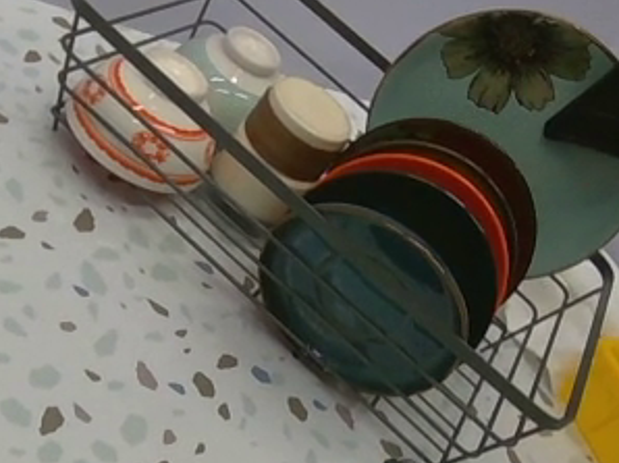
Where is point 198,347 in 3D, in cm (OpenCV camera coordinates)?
(-7.2, 7.5, 51.6)

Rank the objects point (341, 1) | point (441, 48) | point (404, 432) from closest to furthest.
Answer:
point (404, 432)
point (441, 48)
point (341, 1)

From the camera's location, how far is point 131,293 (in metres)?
0.514

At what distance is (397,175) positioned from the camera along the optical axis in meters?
0.523

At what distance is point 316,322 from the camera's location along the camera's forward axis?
53.4cm

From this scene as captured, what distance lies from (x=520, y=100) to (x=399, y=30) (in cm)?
31.4

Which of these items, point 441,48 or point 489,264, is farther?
point 441,48

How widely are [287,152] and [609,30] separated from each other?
23.76 inches

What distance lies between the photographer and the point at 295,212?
1.586 feet

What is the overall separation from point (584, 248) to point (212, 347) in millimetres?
289

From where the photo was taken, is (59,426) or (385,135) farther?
(385,135)

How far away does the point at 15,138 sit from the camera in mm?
551

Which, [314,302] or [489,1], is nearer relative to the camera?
[314,302]

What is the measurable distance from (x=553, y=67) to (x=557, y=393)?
0.292 metres

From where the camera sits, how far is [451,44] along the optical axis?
61.8cm

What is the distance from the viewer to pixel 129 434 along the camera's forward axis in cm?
43.6

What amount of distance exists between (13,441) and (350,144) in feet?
1.067

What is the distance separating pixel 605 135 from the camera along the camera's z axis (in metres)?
0.579

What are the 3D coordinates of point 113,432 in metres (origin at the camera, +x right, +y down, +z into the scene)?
(-0.108, 0.111, 0.431)

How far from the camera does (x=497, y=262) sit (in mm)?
525

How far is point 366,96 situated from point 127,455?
0.609 meters

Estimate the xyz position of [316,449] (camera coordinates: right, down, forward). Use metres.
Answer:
(0.005, 0.140, 0.516)

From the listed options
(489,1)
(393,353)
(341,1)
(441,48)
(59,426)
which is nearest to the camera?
(59,426)
